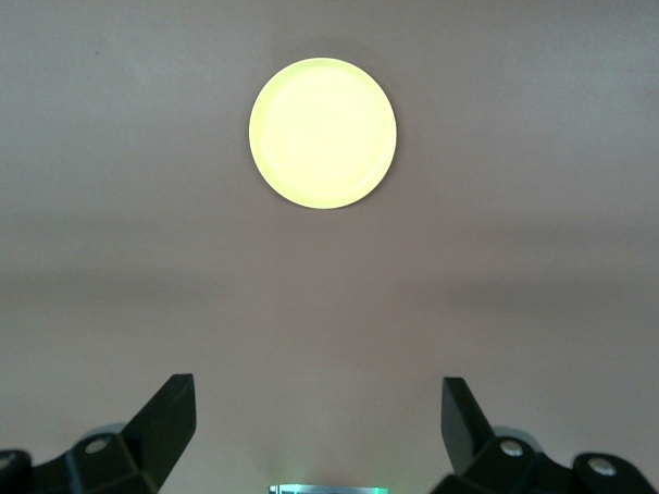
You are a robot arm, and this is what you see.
finger alignment to the yellow plate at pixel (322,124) - left 2.2 cm and up 15.6 cm
gripper advance to level with the yellow plate - 39.5 cm
